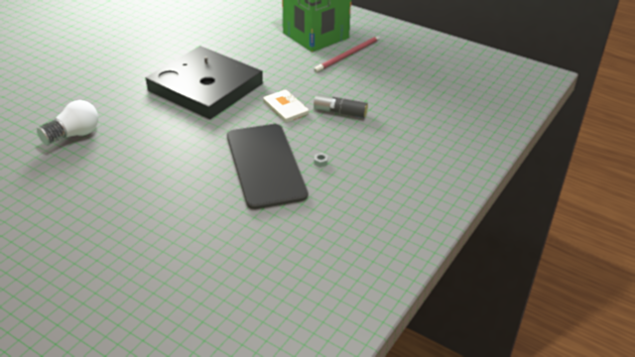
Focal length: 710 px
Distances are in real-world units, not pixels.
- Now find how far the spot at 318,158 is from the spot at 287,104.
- About 4.6 in
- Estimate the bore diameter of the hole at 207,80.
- About 0.9 in
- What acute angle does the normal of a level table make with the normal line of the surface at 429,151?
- About 0°
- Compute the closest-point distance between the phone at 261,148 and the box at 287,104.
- About 0.6 in
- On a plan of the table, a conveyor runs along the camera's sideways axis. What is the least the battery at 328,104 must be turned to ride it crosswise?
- About 74°
